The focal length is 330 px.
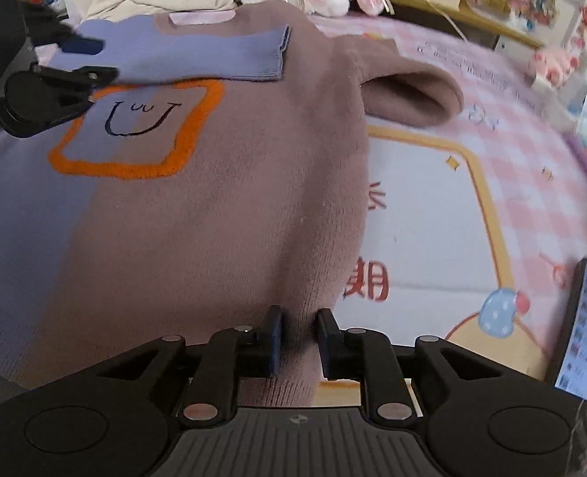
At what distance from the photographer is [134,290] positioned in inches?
6.00

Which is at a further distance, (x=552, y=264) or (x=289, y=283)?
(x=552, y=264)

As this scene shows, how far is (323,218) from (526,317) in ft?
0.526

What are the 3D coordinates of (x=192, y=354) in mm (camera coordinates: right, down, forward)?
(-27, 31, 82)

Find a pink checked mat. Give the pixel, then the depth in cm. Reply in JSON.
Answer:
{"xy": [528, 156], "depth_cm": 27.2}

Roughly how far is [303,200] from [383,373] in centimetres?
12.3

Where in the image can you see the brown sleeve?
(409, 93)

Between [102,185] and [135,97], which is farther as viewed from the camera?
[135,97]

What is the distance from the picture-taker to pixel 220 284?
156mm

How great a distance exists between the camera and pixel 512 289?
0.193m

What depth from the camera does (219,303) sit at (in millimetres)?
151

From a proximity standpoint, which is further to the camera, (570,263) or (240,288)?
(570,263)

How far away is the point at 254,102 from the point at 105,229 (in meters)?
0.135

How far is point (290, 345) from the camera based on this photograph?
0.426 feet

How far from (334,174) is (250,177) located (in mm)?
49

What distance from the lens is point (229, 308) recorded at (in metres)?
0.150

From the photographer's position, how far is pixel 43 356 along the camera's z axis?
126 millimetres

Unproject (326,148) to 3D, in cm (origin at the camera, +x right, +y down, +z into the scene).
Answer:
(2.0, -5.5, 19.6)

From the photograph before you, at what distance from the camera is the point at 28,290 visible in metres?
0.146
